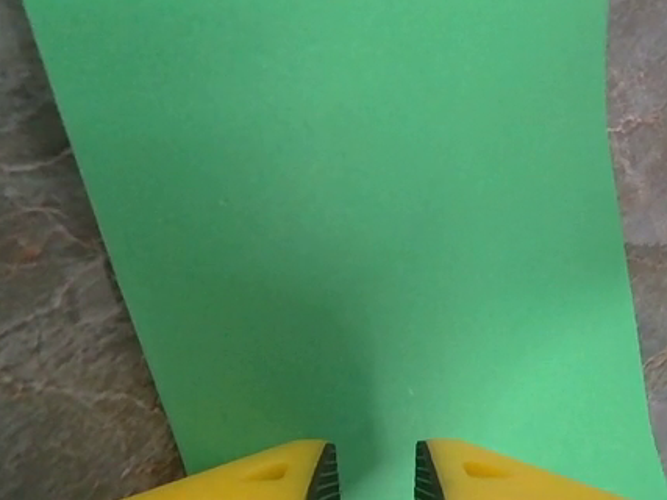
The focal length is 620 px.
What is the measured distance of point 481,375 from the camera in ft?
0.35

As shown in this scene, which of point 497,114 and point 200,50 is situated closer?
point 200,50

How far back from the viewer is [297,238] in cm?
8.7

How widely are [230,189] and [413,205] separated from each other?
30 millimetres

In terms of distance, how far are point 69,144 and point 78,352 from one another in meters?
0.03

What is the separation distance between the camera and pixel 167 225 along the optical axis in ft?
0.26

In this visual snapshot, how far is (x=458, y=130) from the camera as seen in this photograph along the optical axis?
0.10m

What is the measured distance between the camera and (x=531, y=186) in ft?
0.36

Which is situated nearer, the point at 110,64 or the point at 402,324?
the point at 110,64

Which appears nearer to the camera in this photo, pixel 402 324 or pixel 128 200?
pixel 128 200

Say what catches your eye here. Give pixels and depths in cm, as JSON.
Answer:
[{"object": "green paper", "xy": [342, 144], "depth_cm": 8.9}]

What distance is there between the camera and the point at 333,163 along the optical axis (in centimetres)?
8.9

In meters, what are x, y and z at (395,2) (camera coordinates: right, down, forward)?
(0.009, -0.037, 0.091)

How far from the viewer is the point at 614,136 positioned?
0.12 m

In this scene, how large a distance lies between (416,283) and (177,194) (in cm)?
4.0

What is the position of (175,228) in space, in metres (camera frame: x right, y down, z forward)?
(-0.020, -0.003, 0.080)

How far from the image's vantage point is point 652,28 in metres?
0.12

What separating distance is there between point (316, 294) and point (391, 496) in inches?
1.47
